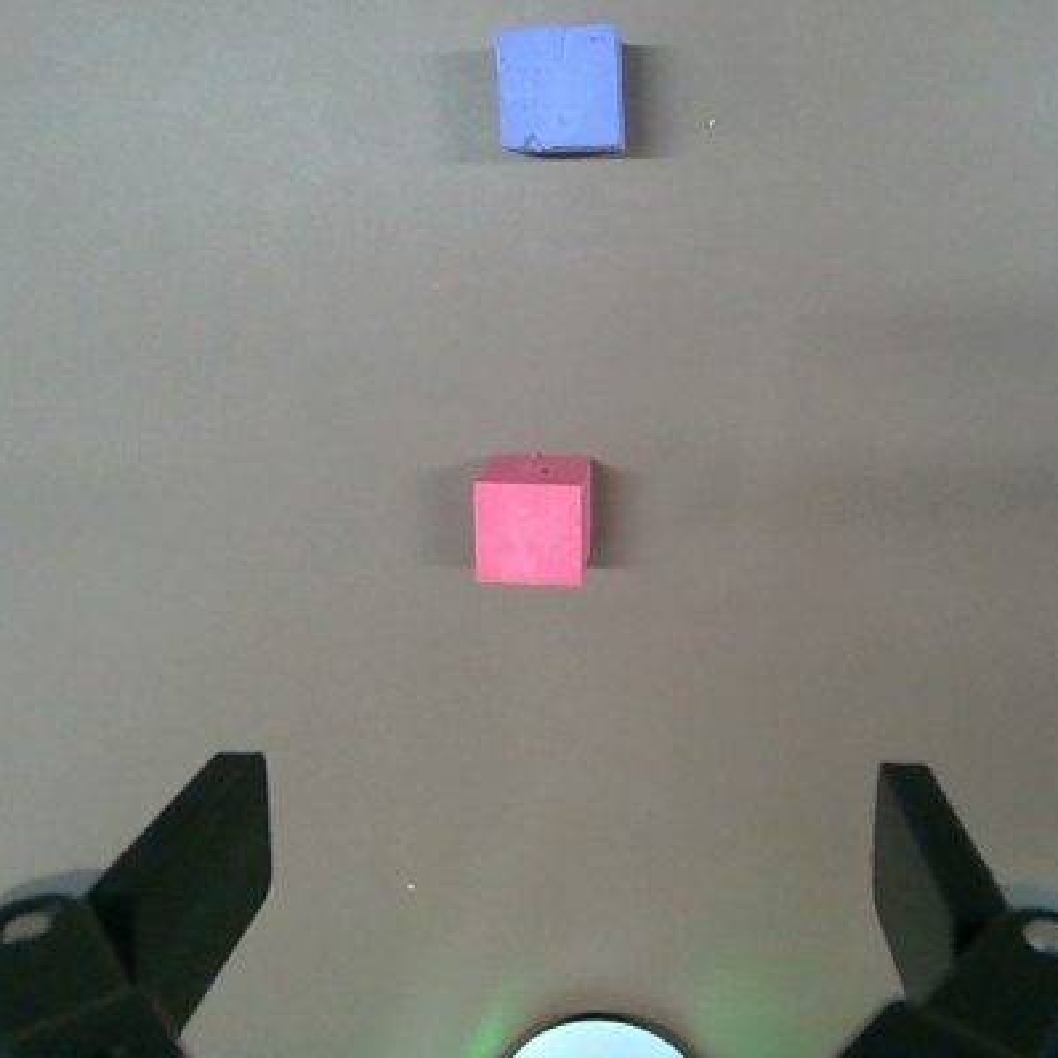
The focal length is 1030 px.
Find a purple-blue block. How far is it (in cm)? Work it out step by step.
Position in the image: (562, 73)
Edge pixels: (558, 28), (564, 153)
Size in pixels = sqrt((564 - 558)**2 + (153 - 28)**2) = 125 px
Physical size ~ 6.1 cm
Distance = focal length * physical size / size in pixels = 1030 * 6.1 / 125 = 50.3 cm
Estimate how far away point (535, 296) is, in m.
0.600
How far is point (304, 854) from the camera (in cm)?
68.8
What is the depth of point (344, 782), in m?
0.675
